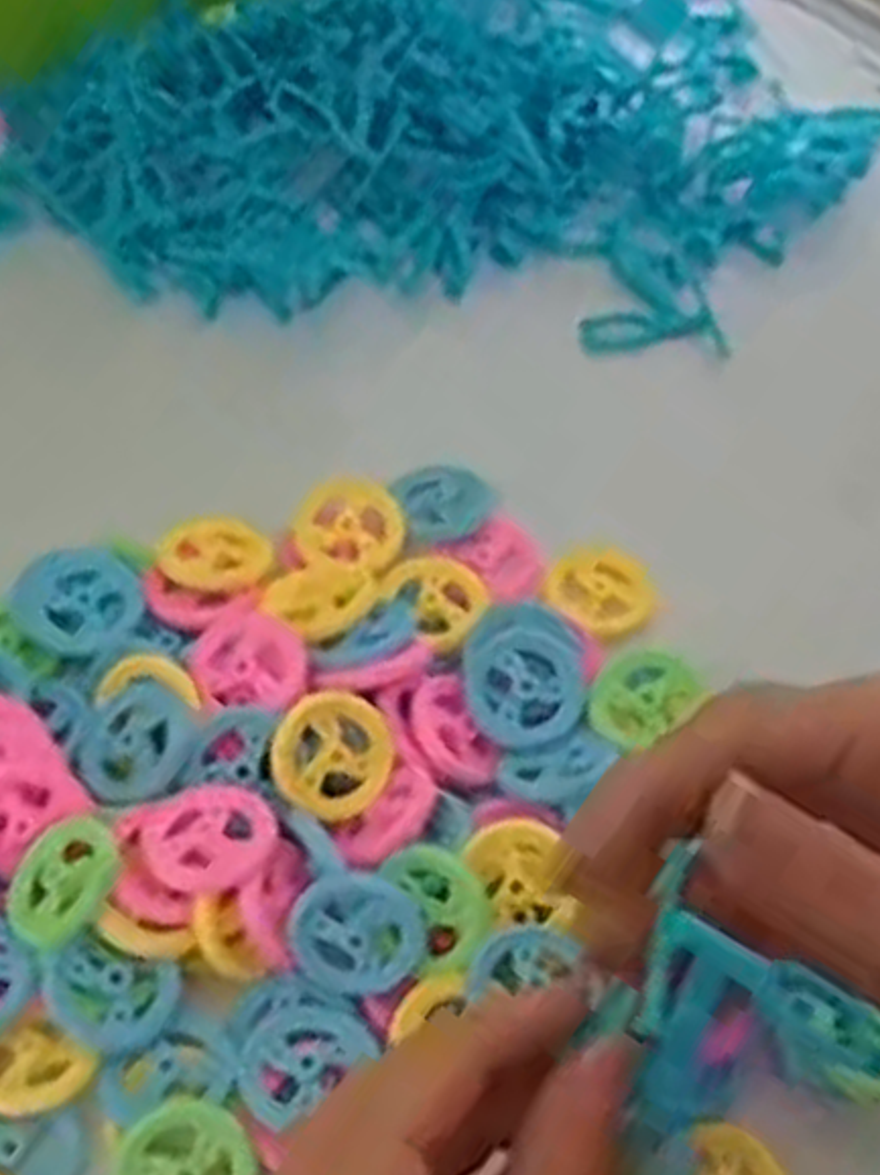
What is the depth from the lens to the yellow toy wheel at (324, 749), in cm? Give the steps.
Edges: (332, 689), (332, 825)
Real span across the line of sight ~ 3.2 cm
Apparent span = 825 - 689 = 136 px
Focal length ~ 1550 px
Depth = focal length * real span / apparent span = 1550 * 3.2 / 136 = 36.5 cm
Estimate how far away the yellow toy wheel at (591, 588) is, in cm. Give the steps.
Edges: (560, 557), (647, 624)
Real span across the line of sight ~ 3.0 cm
Apparent span = sqrt((647 - 560)**2 + (624 - 557)**2) = 110 px
Depth = focal length * real span / apparent span = 1550 * 3.0 / 110 = 42.3 cm
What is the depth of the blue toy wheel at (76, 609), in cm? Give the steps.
Edges: (7, 603), (145, 603)
Real span across the line of sight ~ 3.5 cm
Apparent span = 145 - 7 = 138 px
Depth = focal length * real span / apparent span = 1550 * 3.5 / 138 = 39.3 cm
